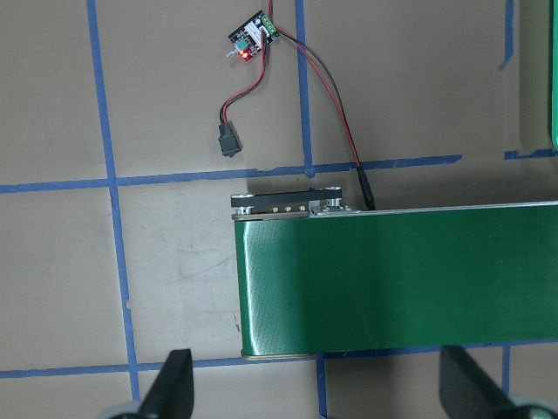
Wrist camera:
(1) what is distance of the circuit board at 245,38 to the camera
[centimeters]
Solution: 46.6 cm
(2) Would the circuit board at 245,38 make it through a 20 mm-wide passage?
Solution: no
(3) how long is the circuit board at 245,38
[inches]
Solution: 2.1 in
